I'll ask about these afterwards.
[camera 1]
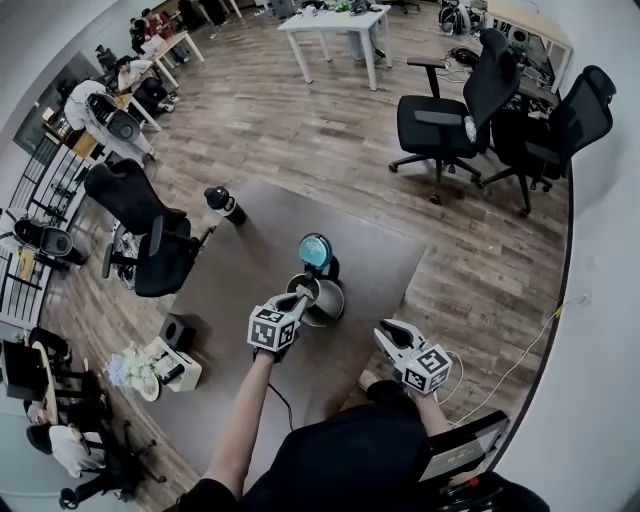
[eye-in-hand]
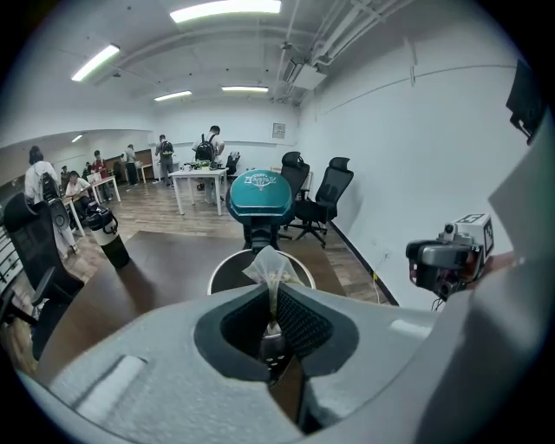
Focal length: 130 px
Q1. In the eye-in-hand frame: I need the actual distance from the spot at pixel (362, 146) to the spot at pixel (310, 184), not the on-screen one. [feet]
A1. around 6.0 feet

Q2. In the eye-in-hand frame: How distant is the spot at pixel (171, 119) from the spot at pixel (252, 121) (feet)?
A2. around 10.4 feet

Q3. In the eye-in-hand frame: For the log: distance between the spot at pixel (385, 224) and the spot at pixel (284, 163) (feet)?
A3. around 4.3 feet

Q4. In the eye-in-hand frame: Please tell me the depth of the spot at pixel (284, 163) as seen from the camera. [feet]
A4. around 4.7 feet

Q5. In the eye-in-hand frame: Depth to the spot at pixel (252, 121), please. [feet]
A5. around 13.3 feet

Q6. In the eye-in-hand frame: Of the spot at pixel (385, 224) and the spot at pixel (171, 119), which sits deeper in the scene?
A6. the spot at pixel (171, 119)

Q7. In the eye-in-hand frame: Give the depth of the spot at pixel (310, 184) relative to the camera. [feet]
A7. around 10.8 feet

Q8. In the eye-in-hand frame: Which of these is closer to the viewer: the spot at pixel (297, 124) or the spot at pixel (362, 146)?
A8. the spot at pixel (362, 146)

